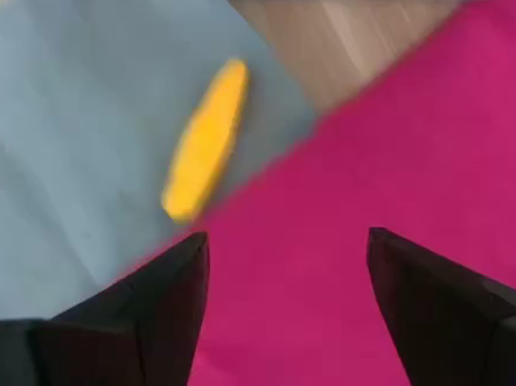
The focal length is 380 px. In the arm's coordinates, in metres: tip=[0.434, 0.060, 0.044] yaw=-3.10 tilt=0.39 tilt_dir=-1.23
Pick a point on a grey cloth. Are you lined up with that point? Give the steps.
Grey cloth: at (62, 154)
Going straight down, the gripper lands at: (289, 231)
Offset right in the picture ≈ -0.095 m
Offset up in the picture ≈ 0.031 m
Picture right, in the arm's axes = (cos(yaw), sin(yaw)) = (cos(-3.10), sin(-3.10)) = (-0.999, -0.042)
Picture up, in the arm's axes = (-sin(yaw), cos(yaw)) = (0.042, -0.999)
Move = offset right · picture right + offset up · picture up = -0.095 · (-0.999, -0.042) + 0.031 · (0.042, -0.999) = (0.096, -0.027) m
Target = tip + move = (0.434, 0.060) + (0.096, -0.027) = (0.530, 0.033) m
Distance to move = √(0.096² + (-0.027)²) = 0.100 m
Lined up (within 0.02 m)? 0.100 ≥ 0.02, so no
